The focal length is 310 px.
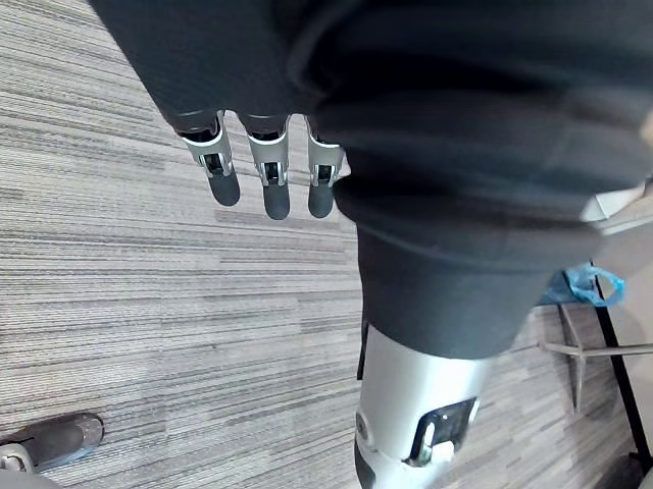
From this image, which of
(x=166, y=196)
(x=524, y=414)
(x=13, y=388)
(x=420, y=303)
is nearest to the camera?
(x=420, y=303)

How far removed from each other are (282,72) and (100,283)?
23.56 inches

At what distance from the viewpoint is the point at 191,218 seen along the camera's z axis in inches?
24.20

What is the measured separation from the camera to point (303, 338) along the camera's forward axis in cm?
68.6

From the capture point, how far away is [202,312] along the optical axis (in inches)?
23.24

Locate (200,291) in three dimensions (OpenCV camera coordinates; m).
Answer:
(-0.259, 0.073, 0.595)

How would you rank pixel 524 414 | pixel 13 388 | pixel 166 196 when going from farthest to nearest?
pixel 524 414 → pixel 166 196 → pixel 13 388

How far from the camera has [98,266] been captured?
522mm

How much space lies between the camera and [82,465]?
1.506ft

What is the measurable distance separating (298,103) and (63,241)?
23.95 inches

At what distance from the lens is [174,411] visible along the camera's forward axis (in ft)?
1.762

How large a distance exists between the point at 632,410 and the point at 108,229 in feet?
7.624

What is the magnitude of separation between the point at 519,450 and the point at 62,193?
4.464 feet

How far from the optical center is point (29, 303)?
46.7 cm

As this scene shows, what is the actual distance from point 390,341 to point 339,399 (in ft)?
2.300

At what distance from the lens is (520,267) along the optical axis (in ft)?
0.185

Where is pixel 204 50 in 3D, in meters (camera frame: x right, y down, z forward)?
(-0.027, -0.042, 0.064)

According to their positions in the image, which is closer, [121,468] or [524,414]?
[121,468]

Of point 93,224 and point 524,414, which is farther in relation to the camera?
point 524,414

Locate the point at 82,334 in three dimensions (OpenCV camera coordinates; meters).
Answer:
(-0.402, 0.129, 0.493)

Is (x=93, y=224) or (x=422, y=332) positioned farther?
(x=93, y=224)

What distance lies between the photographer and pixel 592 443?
1.273 m

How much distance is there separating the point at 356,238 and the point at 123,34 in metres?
0.784
